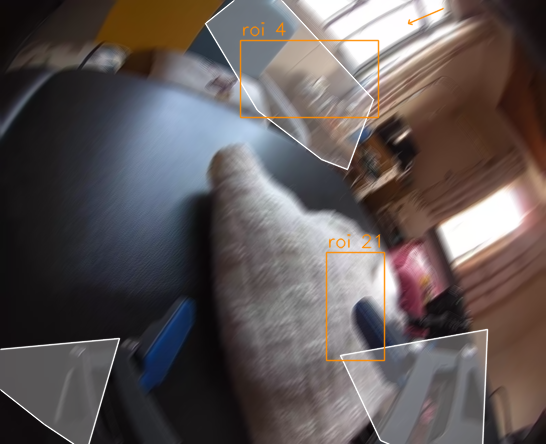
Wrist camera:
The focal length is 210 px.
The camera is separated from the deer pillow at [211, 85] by 21.2 inches.
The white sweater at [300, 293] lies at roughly 5.2 inches from the camera.
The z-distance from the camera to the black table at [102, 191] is 5.2 inches.
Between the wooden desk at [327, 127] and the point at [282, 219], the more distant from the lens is the wooden desk at [327, 127].
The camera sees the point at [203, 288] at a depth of 6.6 inches.
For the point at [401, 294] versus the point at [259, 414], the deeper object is the point at [401, 294].
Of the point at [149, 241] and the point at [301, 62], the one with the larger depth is the point at [301, 62].
